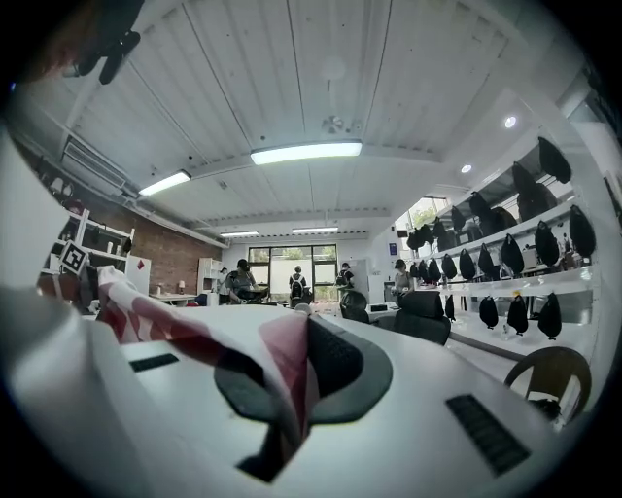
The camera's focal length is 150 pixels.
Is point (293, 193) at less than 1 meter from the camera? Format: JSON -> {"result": false}
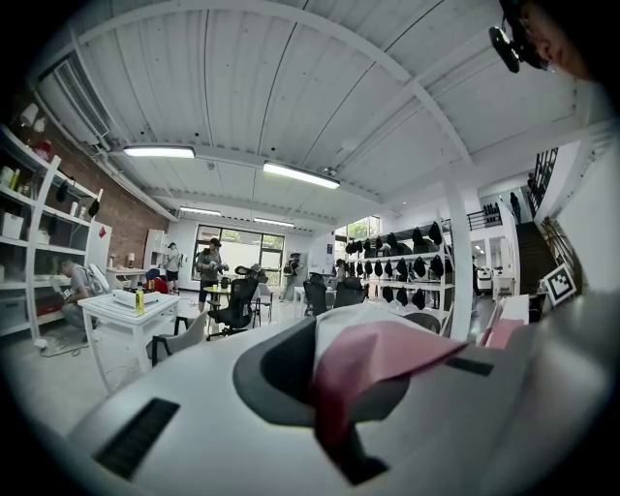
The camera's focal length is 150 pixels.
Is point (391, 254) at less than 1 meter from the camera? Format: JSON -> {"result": false}
